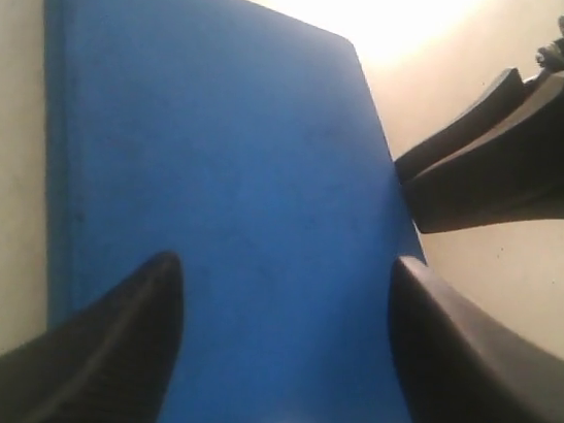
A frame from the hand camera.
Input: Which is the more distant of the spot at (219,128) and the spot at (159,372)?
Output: spot at (219,128)
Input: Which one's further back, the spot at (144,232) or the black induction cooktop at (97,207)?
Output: no black induction cooktop in view
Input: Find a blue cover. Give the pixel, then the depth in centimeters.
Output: (218,182), 17.3 centimeters
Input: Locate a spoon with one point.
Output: not found
